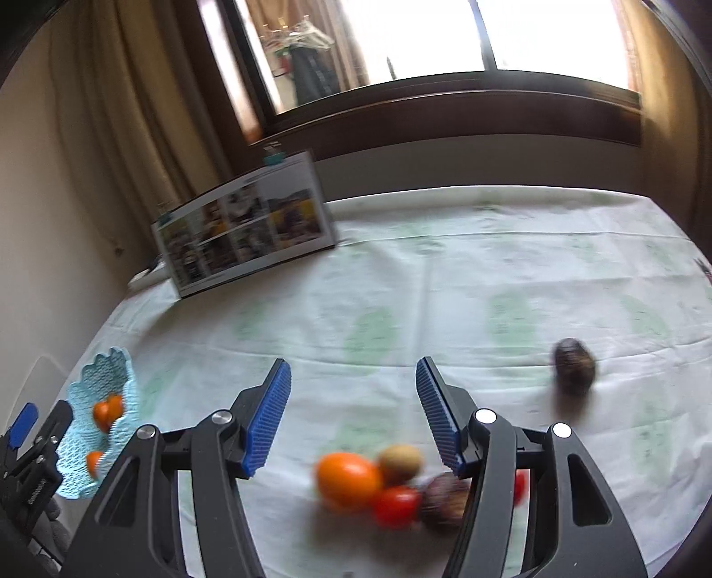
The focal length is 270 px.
> what depth is the tablecloth seen at (445, 289) at
Answer in a sentence.
The camera is separated from the tablecloth seen at (445, 289) by 0.257 m.
> Which object lies further away from the lens, the loose orange seen at (348, 480) or the dark fruit seen at (445, 500)? Answer in a sentence.
Of the loose orange seen at (348, 480) and the dark fruit seen at (445, 500), the more remote from the camera is the loose orange.
> From where the camera stands, is the kiwi seen at (399, 463) or the red tomato seen at (396, 506) closer? Answer in a sentence.
Between the red tomato seen at (396, 506) and the kiwi seen at (399, 463), the nearer to the camera turns out to be the red tomato.
> Relative to the surface at (293, 310), how far back does the surface at (403, 175) sit? Answer in a sentence.
The surface at (403, 175) is more remote from the camera than the surface at (293, 310) by 0.353 m.
> What distance separates the surface at (194, 213) from the camera? Answer in a sentence.
From where the picture was taken, the surface at (194, 213) is about 0.362 m away.
> How much depth separates the surface at (502, 364) from the surface at (479, 141)? Answer in a sentence.
The distance from the camera to the surface at (479, 141) minus the distance to the surface at (502, 364) comes out to 0.359 m.
